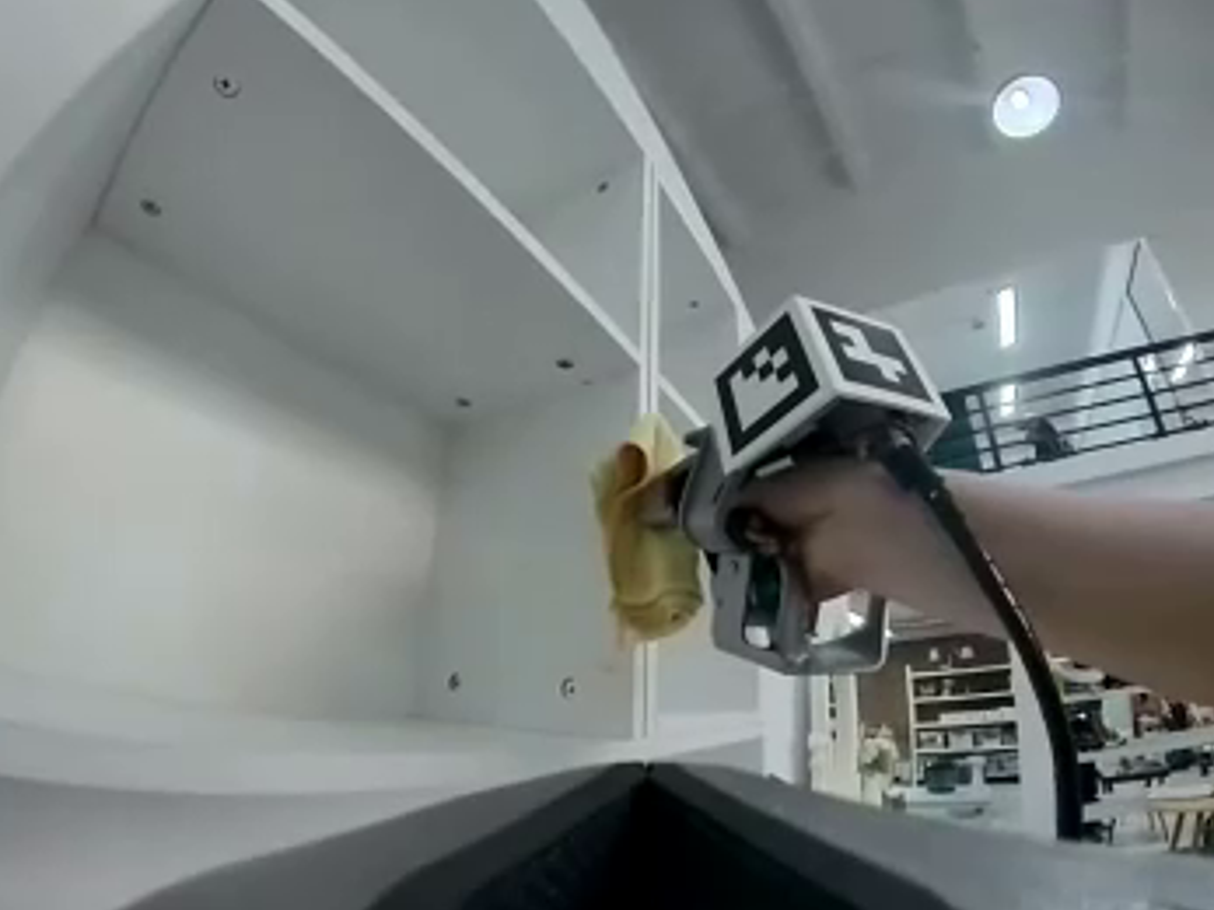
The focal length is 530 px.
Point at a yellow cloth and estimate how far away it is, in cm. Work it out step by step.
Location: (648, 561)
Edge pixels: (633, 431), (661, 639)
Size in pixels = sqrt((661 - 633)**2 + (639 - 431)**2) = 210 px
True size ~ 13.9 cm
Depth = focal length * true size / size in pixels = 530 * 13.9 / 210 = 35.1 cm
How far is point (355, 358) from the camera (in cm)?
43.3
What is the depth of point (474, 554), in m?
0.478
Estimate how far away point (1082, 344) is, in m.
3.661
